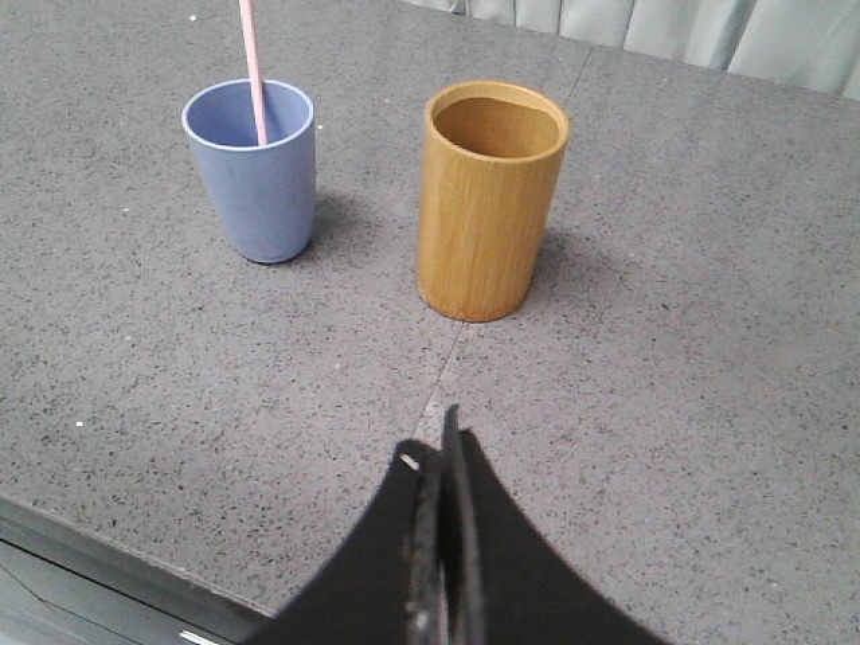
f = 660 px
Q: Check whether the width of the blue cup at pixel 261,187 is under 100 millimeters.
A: yes
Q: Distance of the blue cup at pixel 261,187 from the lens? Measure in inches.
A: About 15.9 inches.
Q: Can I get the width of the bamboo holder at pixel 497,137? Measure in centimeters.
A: Looks like 7.3 centimeters.
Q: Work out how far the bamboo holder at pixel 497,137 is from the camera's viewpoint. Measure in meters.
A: Depth: 0.416 meters.
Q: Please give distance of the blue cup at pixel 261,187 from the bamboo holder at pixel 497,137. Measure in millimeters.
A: Roughly 150 millimeters in a straight line.
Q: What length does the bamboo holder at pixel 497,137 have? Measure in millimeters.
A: close to 149 millimeters
